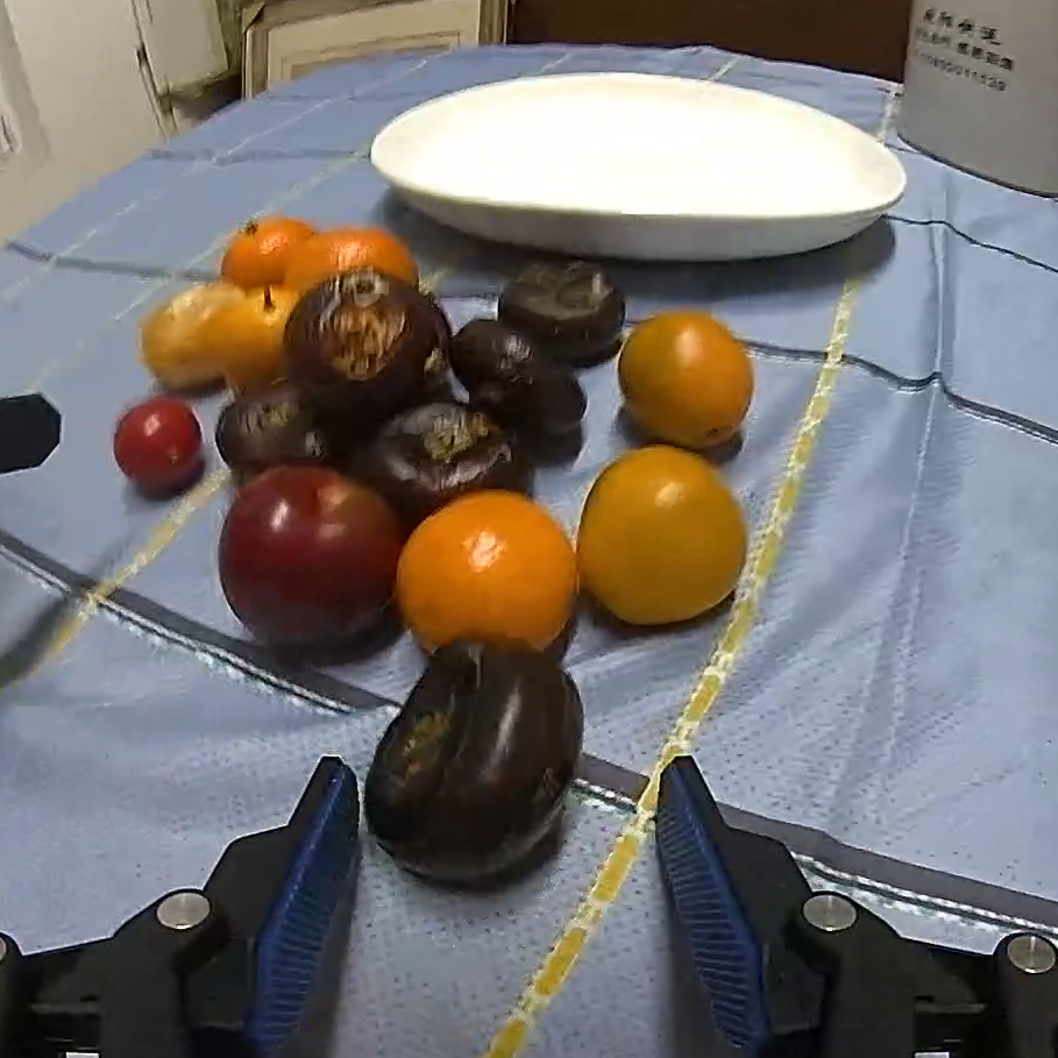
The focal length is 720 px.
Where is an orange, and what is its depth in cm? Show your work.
Location: (490, 569)
Endpoints: (397, 573), (575, 567)
Apparent size = sqrt((575 - 397)^2 + (573 - 567)^2) = 178 px
Actual size: about 3.6 cm
Depth = focal length * actual size / apparent size = 720 * 3.6 / 178 = 14.6 cm
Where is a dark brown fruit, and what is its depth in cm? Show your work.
Location: (477, 758)
Endpoints: (433, 878), (519, 643)
Apparent size = sqrt((519 - 433)^2 + (878 - 643)^2) = 250 px
Actual size: about 4.0 cm
Depth = focal length * actual size / apparent size = 720 * 4.0 / 250 = 11.5 cm
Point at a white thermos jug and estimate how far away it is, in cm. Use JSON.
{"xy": [994, 91], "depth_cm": 29.8}
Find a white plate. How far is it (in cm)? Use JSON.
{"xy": [587, 164], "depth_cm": 32.6}
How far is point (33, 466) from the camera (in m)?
0.145
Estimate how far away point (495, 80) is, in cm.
51.0
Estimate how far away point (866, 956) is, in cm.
6.4
